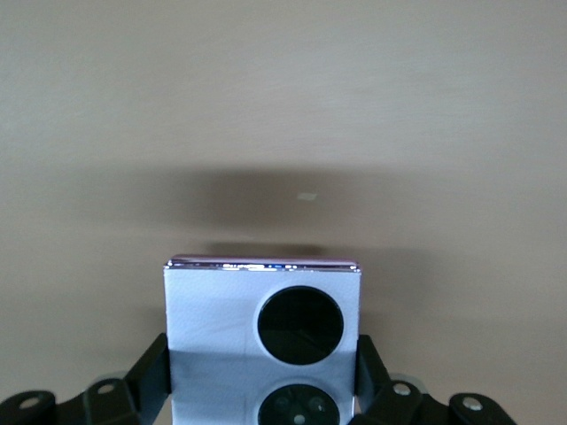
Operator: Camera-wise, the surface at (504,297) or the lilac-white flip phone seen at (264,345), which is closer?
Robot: The lilac-white flip phone seen at (264,345)
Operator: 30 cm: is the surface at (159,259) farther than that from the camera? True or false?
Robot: False
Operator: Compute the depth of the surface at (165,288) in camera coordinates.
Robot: 13.0 cm
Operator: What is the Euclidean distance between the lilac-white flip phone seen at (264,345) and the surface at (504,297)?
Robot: 13.5 cm
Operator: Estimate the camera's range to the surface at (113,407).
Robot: 10.0 cm
